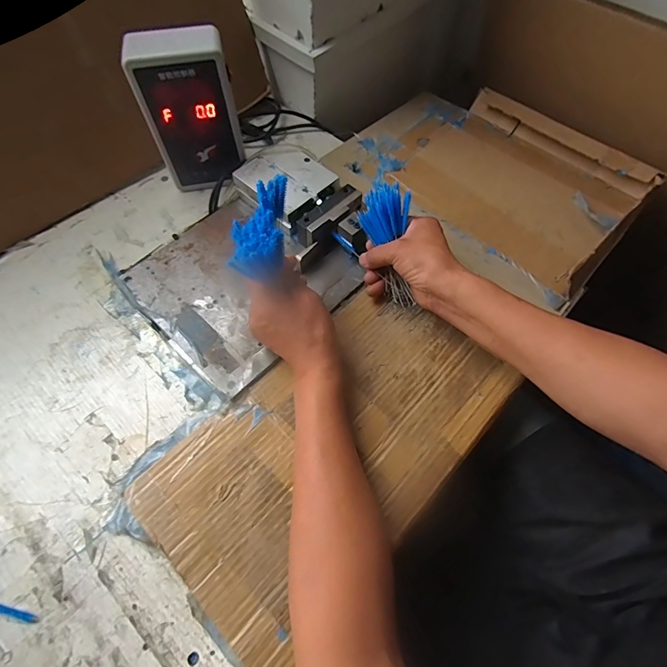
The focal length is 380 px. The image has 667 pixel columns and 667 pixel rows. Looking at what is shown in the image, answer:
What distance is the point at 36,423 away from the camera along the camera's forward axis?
40.8 cm

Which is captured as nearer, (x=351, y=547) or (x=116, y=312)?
(x=351, y=547)

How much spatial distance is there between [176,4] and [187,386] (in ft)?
1.732

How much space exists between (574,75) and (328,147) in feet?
1.329

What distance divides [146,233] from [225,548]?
0.418 m

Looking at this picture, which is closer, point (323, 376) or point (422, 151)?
point (323, 376)

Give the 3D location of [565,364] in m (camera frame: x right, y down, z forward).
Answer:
(0.206, 0.028, 0.342)

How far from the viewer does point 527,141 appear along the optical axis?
2.085 ft

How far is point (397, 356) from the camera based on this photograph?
0.443 meters

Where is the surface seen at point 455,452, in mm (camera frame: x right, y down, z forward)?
(125, 122, 395)

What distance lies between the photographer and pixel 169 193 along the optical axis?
0.573 m

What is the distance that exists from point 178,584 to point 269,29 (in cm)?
73.3

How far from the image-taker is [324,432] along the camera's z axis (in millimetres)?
342

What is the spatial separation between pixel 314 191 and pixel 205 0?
332mm

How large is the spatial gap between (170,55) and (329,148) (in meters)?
0.272

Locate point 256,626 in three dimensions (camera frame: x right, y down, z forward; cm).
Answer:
(-6.5, 24.7, 32.4)

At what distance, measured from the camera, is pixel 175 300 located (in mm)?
469

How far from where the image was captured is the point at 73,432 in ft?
1.325

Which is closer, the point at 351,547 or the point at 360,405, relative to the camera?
the point at 351,547

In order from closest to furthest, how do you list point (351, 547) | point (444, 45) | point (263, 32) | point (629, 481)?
1. point (351, 547)
2. point (629, 481)
3. point (263, 32)
4. point (444, 45)

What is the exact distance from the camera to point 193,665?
313 mm

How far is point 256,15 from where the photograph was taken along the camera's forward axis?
0.587 meters

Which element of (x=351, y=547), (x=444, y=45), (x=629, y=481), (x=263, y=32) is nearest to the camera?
(x=351, y=547)
